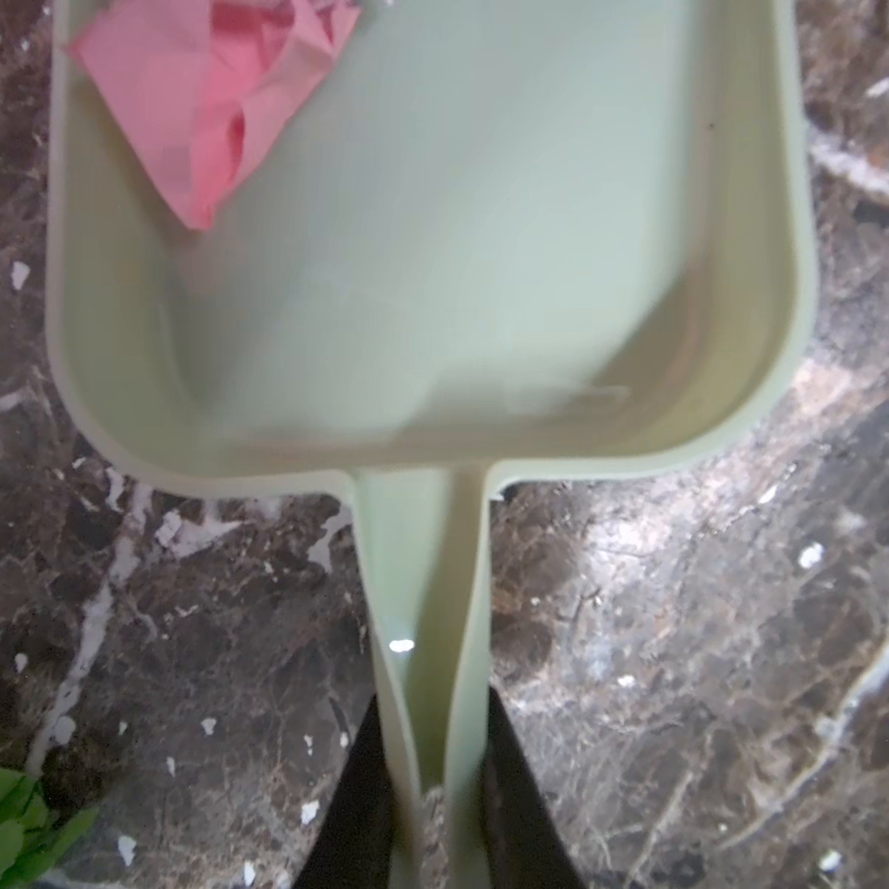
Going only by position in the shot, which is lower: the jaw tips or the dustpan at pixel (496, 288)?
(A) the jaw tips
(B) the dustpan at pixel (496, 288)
(A) the jaw tips

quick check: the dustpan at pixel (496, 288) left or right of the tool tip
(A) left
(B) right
(B) right

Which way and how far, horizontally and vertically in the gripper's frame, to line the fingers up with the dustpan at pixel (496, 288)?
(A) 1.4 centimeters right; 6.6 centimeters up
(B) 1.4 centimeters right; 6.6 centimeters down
(A) 1.4 centimeters right; 6.6 centimeters up

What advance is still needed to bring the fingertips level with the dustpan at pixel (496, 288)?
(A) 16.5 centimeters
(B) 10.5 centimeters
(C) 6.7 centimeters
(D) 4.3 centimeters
(D) 4.3 centimeters

